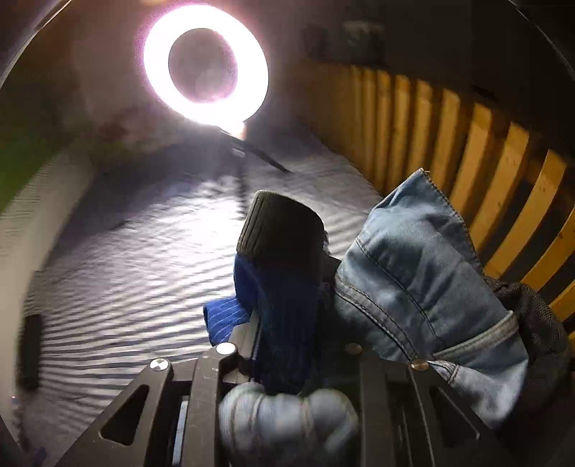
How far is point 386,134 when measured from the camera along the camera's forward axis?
372mm

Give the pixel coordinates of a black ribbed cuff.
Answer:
(284, 230)

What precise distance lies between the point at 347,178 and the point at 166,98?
455mm

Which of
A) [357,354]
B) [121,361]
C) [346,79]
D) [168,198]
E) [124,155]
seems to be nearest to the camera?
[357,354]

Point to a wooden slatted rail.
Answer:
(467, 144)

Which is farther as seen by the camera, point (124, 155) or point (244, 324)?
point (124, 155)

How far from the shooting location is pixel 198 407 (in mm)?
48

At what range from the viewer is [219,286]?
1.091 feet

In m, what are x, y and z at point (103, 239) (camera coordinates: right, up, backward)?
(-0.574, 0.028, -0.516)

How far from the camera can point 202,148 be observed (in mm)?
844

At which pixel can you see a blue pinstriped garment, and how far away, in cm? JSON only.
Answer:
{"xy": [284, 305], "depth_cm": 8.9}

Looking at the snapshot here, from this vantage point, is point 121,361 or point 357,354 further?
point 121,361

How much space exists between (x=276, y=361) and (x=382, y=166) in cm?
46.1

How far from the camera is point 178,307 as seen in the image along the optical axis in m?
0.310

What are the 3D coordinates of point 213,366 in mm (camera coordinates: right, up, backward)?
(-26, -42, -67)

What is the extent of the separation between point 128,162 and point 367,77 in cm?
140.1

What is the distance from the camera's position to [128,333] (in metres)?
0.279

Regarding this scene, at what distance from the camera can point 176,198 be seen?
1.919 feet

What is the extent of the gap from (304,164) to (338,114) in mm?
177

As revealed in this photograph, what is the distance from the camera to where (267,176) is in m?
0.570
